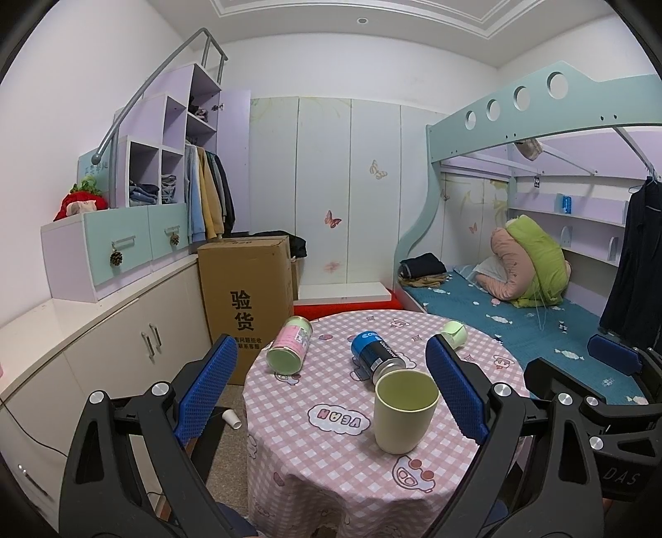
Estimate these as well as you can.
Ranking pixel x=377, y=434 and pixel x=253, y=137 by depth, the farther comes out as pixel x=253, y=137.
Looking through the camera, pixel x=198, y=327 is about 114.5 cm away.
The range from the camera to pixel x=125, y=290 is 68.2 cm.
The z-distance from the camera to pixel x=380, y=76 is 163.3 cm.
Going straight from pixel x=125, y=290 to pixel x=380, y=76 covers 221.3 cm.
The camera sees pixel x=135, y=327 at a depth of 64.6 cm.
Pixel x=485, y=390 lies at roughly 7.0 cm from the camera.
